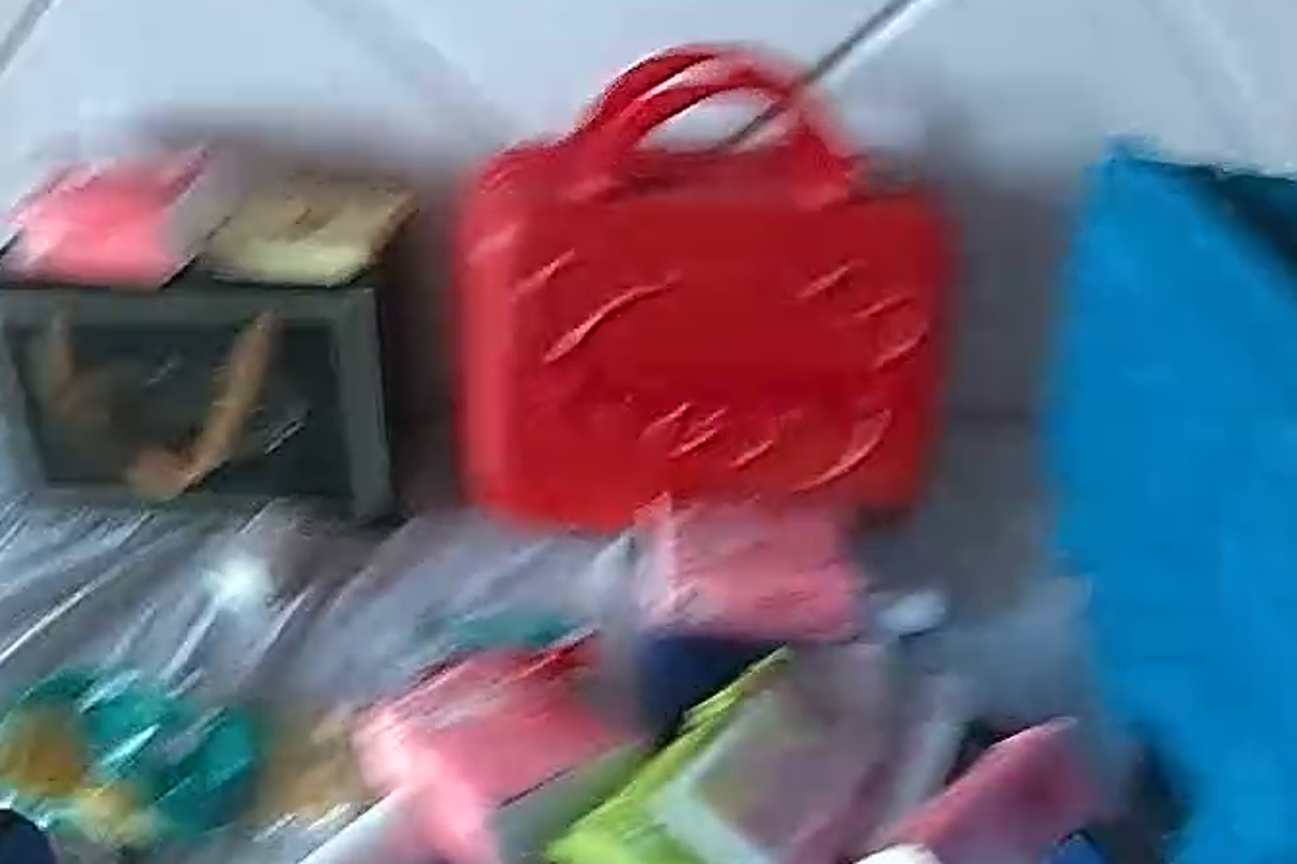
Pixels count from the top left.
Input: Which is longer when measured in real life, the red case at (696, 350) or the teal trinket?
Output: the red case
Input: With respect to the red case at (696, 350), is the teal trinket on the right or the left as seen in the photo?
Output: left
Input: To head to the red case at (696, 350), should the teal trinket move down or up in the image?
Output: up
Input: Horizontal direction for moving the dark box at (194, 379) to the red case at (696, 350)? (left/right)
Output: right
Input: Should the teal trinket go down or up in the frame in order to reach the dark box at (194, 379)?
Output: up
